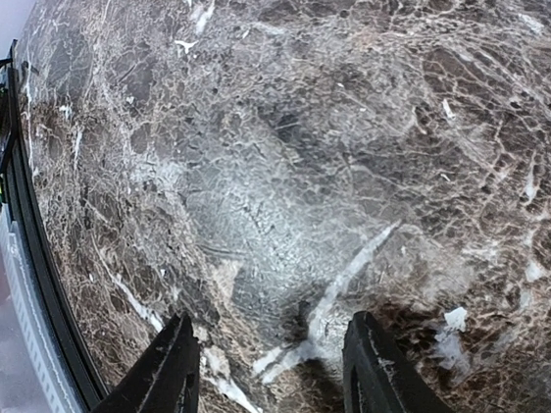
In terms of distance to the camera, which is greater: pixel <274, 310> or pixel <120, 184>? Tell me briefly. Of pixel <274, 310> and pixel <120, 184>, the one with the larger depth is pixel <120, 184>.
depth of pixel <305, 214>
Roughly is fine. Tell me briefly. Measured from the camera, pixel <305, 214> is 4 inches away.
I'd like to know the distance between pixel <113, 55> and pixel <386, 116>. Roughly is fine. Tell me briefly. Taking depth into account, pixel <113, 55> and pixel <386, 116> are 7 inches apart.
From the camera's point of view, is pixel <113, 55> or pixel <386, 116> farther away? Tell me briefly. Checking pixel <386, 116> against pixel <113, 55>, the farther from the camera turns out to be pixel <113, 55>.
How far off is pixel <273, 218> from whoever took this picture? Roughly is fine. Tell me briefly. Pixel <273, 218> is at a depth of 4 inches.
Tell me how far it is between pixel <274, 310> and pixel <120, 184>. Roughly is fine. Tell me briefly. From pixel <274, 310> to pixel <120, 184> it is 4 inches.
